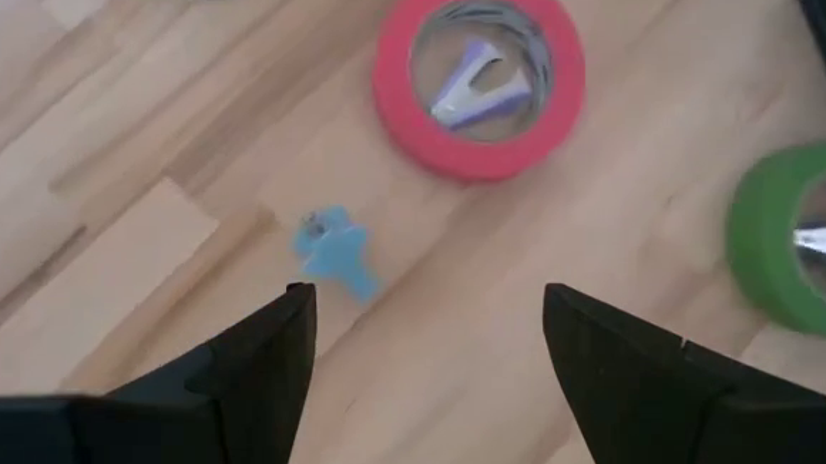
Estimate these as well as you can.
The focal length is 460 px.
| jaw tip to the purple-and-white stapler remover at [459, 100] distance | 182mm |
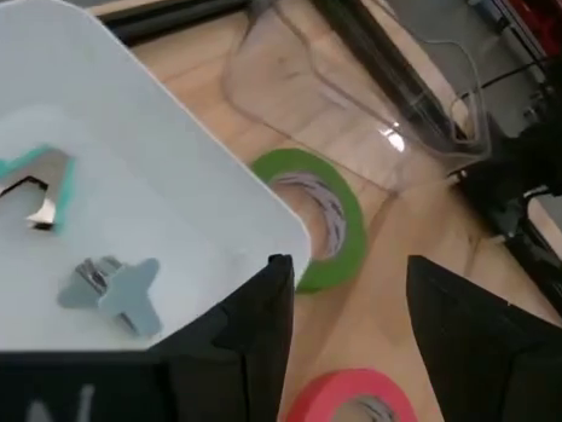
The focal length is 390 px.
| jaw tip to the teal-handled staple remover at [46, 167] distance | 205mm |
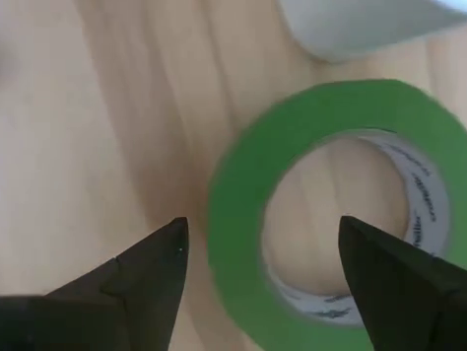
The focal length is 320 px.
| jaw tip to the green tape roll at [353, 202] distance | 62mm |
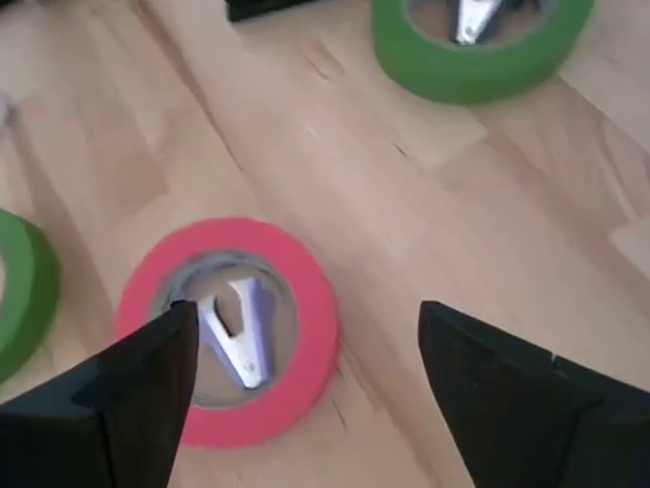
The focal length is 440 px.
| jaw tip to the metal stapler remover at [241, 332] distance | 134mm |
